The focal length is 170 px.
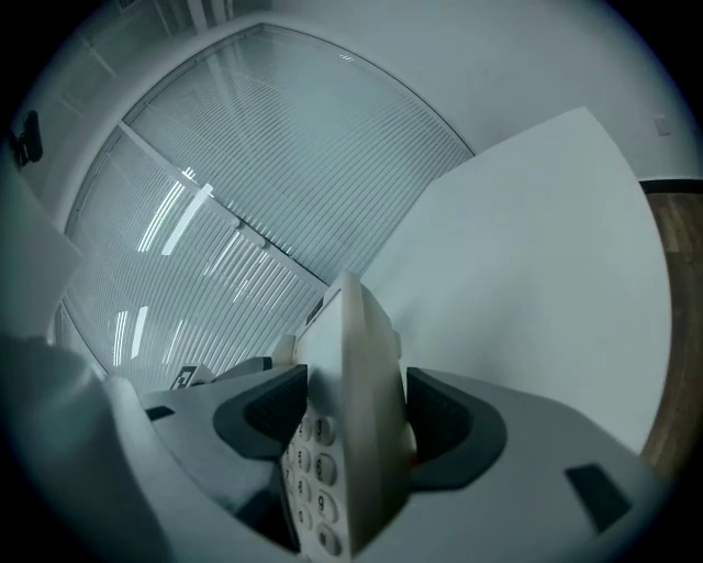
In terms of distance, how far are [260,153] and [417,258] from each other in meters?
0.65

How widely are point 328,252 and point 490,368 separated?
1.729 feet

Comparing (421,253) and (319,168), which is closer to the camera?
(421,253)

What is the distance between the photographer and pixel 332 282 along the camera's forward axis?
0.57m

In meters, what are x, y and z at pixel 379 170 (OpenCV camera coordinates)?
(0.105, -0.448, 0.592)

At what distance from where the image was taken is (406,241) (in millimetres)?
451

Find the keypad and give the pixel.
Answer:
[313, 463]

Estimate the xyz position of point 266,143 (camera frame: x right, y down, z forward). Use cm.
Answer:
(-32.7, -52.1, 47.4)

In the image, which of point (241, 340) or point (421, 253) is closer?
point (421, 253)

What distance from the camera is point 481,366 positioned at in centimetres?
11.9

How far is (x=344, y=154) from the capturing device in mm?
553

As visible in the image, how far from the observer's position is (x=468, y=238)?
24.0 centimetres

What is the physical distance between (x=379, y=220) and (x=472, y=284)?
19.06 inches

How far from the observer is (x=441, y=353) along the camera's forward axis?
6.52 inches

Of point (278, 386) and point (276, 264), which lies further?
point (276, 264)

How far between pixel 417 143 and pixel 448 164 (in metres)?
0.20

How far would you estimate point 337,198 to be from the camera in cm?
55.8

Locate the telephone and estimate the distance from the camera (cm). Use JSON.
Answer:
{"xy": [352, 362], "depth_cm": 7.3}

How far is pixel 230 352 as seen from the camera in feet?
1.62
